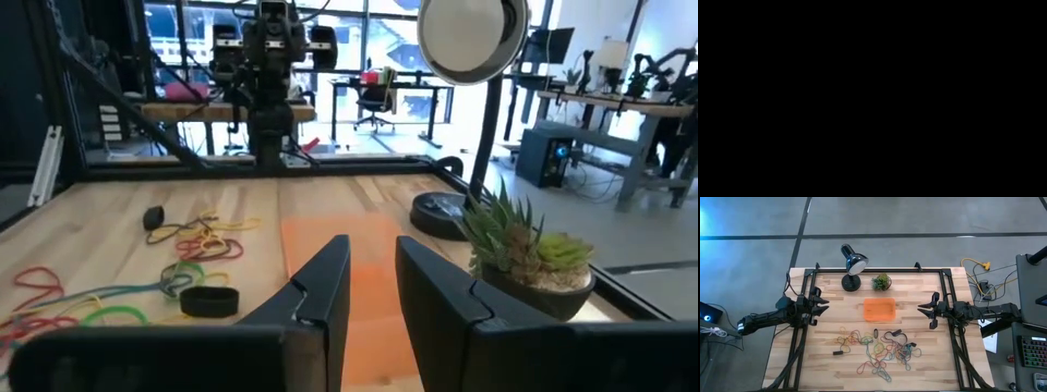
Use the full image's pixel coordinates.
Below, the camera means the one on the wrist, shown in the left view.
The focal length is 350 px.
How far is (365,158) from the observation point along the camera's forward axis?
2.739 ft

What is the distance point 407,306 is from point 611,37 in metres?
4.634

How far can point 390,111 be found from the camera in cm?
458.1

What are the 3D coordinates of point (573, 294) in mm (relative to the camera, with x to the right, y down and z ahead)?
(198, 88, 308)

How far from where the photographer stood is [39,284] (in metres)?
0.377

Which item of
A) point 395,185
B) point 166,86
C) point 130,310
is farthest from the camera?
point 166,86

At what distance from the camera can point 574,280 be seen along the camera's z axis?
0.319 m

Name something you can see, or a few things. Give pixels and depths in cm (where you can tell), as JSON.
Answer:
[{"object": "bands", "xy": [165, 273]}, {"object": "bin", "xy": [376, 294], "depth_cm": 38.7}]

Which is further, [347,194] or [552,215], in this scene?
[552,215]

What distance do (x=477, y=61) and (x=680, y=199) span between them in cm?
373.9

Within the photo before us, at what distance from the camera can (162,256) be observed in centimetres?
44.0

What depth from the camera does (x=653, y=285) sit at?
196.5 centimetres

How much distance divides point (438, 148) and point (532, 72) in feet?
4.117

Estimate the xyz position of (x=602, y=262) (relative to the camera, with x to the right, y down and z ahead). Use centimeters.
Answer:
(155.0, 42.0, 213.4)

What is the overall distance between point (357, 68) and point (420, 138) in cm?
120.7

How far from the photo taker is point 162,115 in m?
1.686

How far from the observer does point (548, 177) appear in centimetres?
330.2

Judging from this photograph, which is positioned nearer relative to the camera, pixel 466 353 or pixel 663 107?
pixel 466 353
